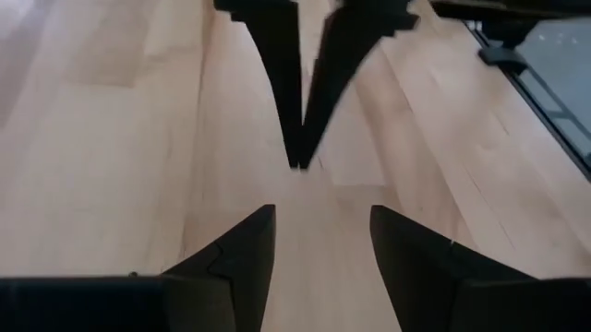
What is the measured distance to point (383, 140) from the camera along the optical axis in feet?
0.785

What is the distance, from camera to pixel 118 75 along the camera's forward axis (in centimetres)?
22.3

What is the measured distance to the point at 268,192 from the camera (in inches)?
7.50

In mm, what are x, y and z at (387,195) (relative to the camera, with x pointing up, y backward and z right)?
(-19, -208, 62)

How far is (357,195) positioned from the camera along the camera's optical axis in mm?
203

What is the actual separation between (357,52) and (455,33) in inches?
13.96

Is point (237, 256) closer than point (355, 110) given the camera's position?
Yes

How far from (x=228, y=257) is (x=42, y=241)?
13.9 centimetres

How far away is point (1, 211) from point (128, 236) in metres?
0.064

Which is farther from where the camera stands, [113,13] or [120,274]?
[113,13]

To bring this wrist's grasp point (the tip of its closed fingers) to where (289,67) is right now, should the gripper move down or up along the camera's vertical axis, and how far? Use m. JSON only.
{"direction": "up", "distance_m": 0.059}

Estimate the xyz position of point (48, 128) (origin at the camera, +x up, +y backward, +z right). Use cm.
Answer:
(2.5, -18.4, -15.6)

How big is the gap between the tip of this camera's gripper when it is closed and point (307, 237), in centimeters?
7.2

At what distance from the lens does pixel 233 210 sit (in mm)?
178

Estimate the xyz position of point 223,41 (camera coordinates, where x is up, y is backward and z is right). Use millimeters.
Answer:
(117, -272, -69)

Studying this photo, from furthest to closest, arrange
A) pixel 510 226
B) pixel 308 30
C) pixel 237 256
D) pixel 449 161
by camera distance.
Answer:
pixel 308 30
pixel 449 161
pixel 510 226
pixel 237 256

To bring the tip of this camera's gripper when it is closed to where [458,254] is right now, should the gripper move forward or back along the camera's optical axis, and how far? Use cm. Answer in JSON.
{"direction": "back", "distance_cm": 4.3}

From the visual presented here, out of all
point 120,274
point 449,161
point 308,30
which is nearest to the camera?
point 120,274

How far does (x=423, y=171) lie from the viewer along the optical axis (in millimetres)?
228

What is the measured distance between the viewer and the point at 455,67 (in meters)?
0.332

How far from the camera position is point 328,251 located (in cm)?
17.5

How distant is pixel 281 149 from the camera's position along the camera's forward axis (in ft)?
0.697

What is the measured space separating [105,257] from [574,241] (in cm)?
31.0

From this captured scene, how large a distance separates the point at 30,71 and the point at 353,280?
0.259 meters

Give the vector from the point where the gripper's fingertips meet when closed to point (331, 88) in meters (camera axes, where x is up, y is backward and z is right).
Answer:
(0.052, -0.012, 0.004)

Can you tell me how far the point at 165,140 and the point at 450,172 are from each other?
0.694 ft
